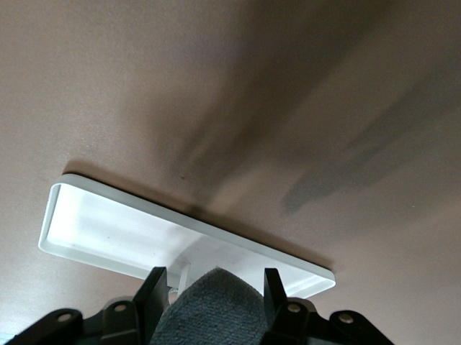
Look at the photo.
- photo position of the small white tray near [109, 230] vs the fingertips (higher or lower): higher
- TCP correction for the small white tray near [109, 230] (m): left by 0.08; up by 0.02
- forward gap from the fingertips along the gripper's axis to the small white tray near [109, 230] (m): 0.05
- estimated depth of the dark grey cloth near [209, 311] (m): 0.16
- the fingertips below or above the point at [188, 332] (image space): above
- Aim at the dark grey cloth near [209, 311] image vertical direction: down
